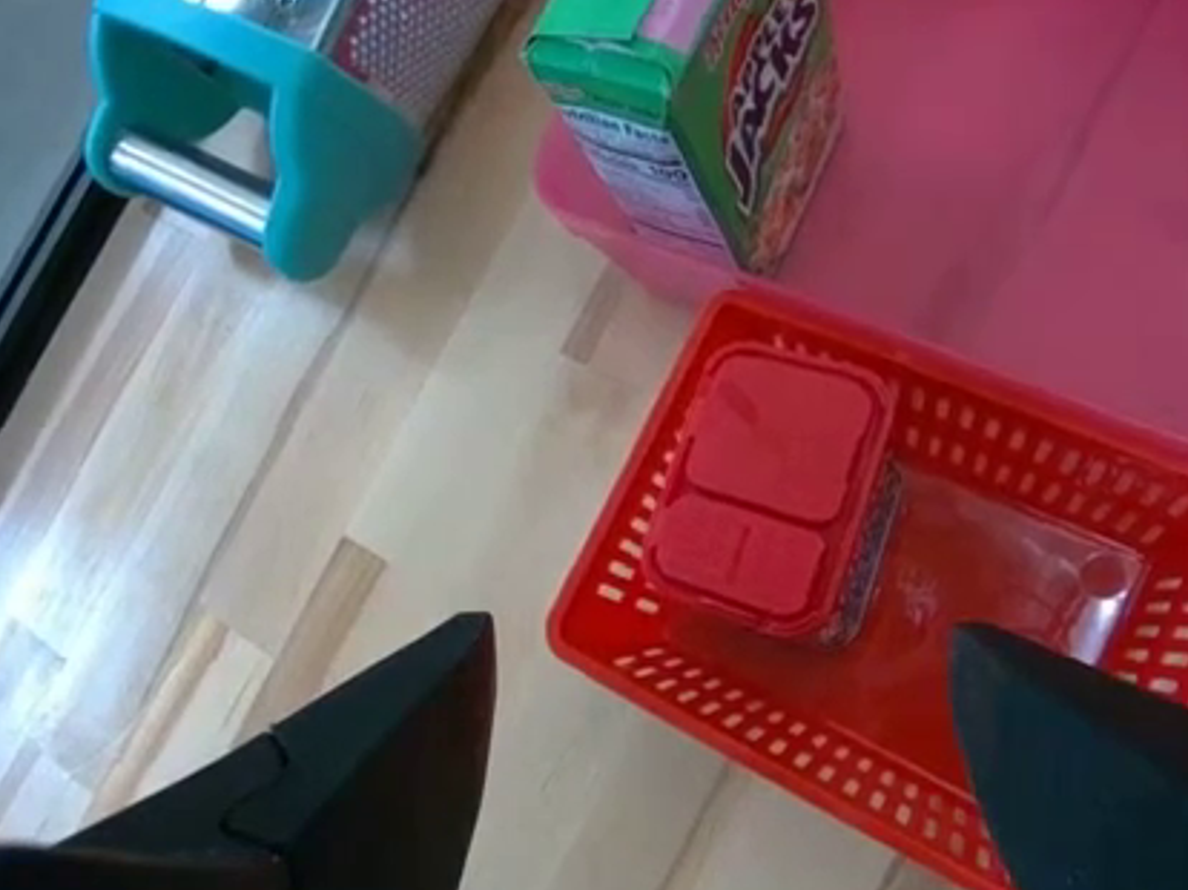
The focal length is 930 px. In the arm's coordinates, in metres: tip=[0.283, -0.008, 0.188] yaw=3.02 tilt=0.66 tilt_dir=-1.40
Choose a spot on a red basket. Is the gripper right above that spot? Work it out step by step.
Red basket: pixel (833, 719)
Going straight down, the gripper lands at: (808, 717)
Error right in the image ≈ 0.007 m
Error up in the image ≈ 0.000 m
Image right, in the arm's axes = (cos(yaw), sin(yaw)) = (cos(3.02), sin(3.02)) = (-0.993, 0.121)
Image up, in the arm's axes = (-sin(yaw), cos(yaw)) = (-0.121, -0.993)
Move = error right · image right + error up · image up = 0.007 · (-0.993, 0.121) + 0.000 · (-0.121, -0.993) = (-0.007, 0.001) m
Target = tip + move = (0.283, -0.008) + (-0.007, 0.001) = (0.276, -0.007) m
Distance to move = √((-0.007)² + 0.001²) = 0.007 m
Lined up (within 0.02 m)? 0.007 < 0.02, so yes
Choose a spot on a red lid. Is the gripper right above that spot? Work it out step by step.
Red lid: pixel (781, 457)
Going straight down, the gripper lands at: (808, 717)
Error right in the image ≈ 0.001 m
Error up in the image ≈ 0.056 m
Image right, in the arm's axes = (cos(yaw), sin(yaw)) = (cos(3.02), sin(3.02)) = (-0.993, 0.121)
Image up, in the arm's axes = (-sin(yaw), cos(yaw)) = (-0.121, -0.993)
Move = error right · image right + error up · image up = 0.001 · (-0.993, 0.121) + 0.056 · (-0.121, -0.993) = (-0.008, -0.055) m
Target = tip + move = (0.283, -0.008) + (-0.008, -0.055) = (0.275, -0.063) m
Distance to move = √((-0.008)² + (-0.055)²) = 0.056 m
Lined up (within 0.02 m)? 0.056 ≥ 0.02, so no
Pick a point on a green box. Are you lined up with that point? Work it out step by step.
Green box: pixel (678, 55)
Going straight down, the gripper lands at: (808, 717)
Error right in the image ≈ -0.015 m
Error up in the image ≈ 0.139 m
Image right, in the arm's axes = (cos(yaw), sin(yaw)) = (cos(3.02), sin(3.02)) = (-0.993, 0.121)
Image up, in the arm's axes = (-sin(yaw), cos(yaw)) = (-0.121, -0.993)
Move = error right · image right + error up · image up = -0.015 · (-0.993, 0.121) + 0.139 · (-0.121, -0.993) = (-0.002, -0.140) m
Target = tip + move = (0.283, -0.008) + (-0.002, -0.140) = (0.281, -0.148) m
Distance to move = √((-0.002)² + (-0.140)²) = 0.140 m
Lined up (within 0.02 m)? 0.140 ≥ 0.02, so no
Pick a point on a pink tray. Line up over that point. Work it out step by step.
Pink tray: pixel (1183, 196)
Going straight down, the gripper lands at: (808, 717)
Error right in the image ≈ 0.123 m
Error up in the image ≈ 0.154 m
Image right, in the arm's axes = (cos(yaw), sin(yaw)) = (cos(3.02), sin(3.02)) = (-0.993, 0.121)
Image up, in the arm's axes = (-sin(yaw), cos(yaw)) = (-0.121, -0.993)
Move = error right · image right + error up · image up = 0.123 · (-0.993, 0.121) + 0.154 · (-0.121, -0.993) = (-0.141, -0.138) m
Target = tip + move = (0.283, -0.008) + (-0.141, -0.138) = (0.142, -0.146) m
Distance to move = √((-0.141)² + (-0.138)²) = 0.197 m
Already lined up (within 0.02 m)? 0.197 ≥ 0.02, so no
